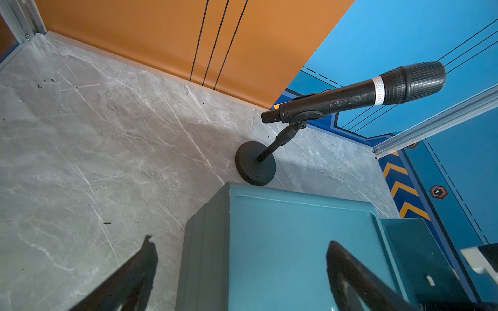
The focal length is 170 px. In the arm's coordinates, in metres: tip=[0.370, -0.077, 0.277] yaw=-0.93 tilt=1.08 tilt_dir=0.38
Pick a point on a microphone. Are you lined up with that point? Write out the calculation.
Microphone: pixel (410, 82)
Where the gripper would land if lowered straight down: (212, 256)
Gap right in the picture ≈ 0.201 m
Gap up in the picture ≈ 0.174 m
Picture right, in the arm's axes = (cos(yaw), sin(yaw)) = (cos(-0.93), sin(-0.93)) = (0.598, -0.802)
Picture up, in the arm's axes = (-sin(yaw), cos(yaw)) = (0.802, 0.598)
Move = gap right × picture right + gap up × picture up = 0.201 × (0.598, -0.802) + 0.174 × (0.802, 0.598) = (0.260, -0.057) m
Goal = tip + move = (0.370, -0.077) + (0.260, -0.057) = (0.630, -0.134) m
Length of the move = √(0.260² + (-0.057)²) = 0.266 m
Lined up (within 0.02 m)? 0.266 ≥ 0.02, so no
